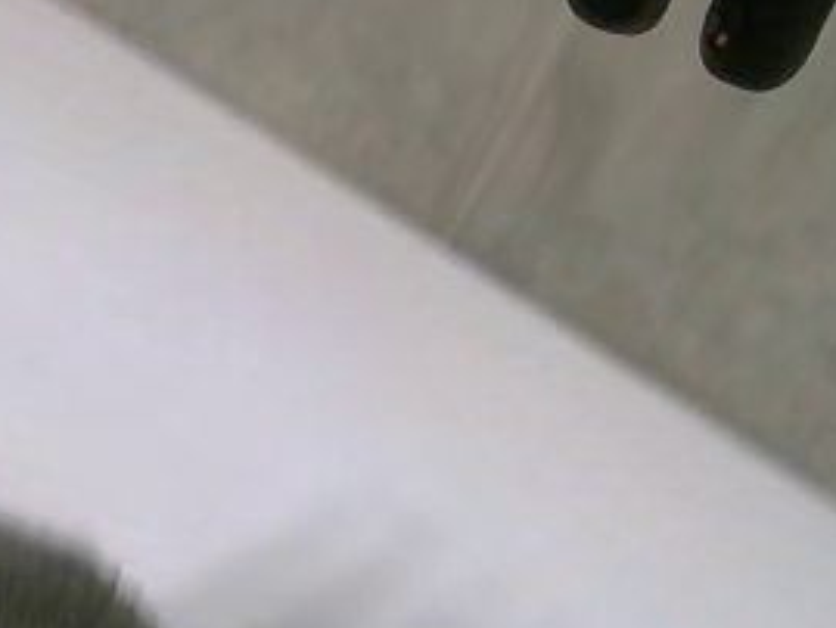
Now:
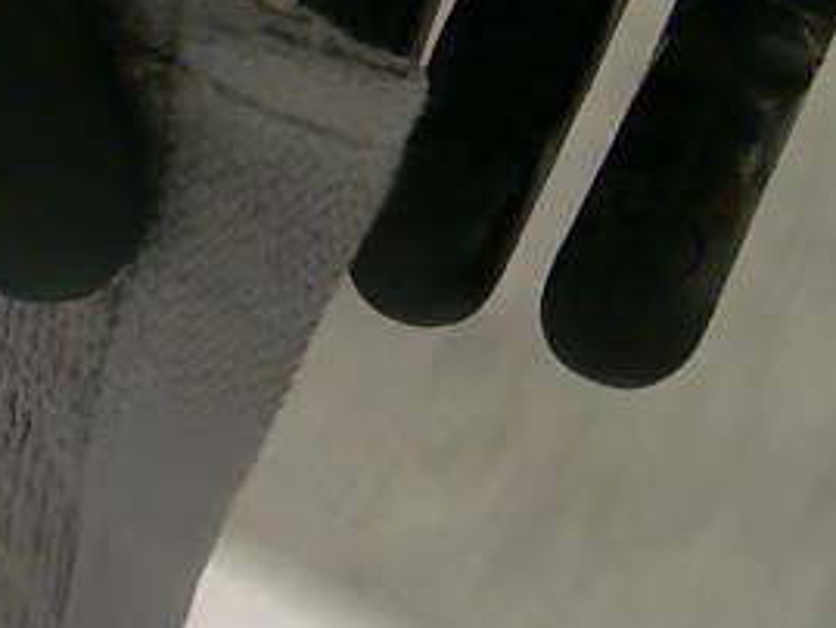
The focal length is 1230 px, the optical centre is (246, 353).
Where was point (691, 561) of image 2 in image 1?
out of view
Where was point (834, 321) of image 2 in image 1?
out of view
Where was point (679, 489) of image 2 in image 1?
out of view
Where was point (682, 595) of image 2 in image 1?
out of view
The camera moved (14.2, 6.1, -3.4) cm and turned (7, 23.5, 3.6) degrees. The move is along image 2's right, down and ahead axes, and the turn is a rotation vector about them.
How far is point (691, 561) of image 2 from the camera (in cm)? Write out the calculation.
Same point in image 1: out of view, so can't triangulate
Depth ≈ 61.1 cm
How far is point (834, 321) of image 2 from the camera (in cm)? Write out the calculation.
Same point in image 1: out of view, so can't triangulate
Depth ≈ 58.5 cm
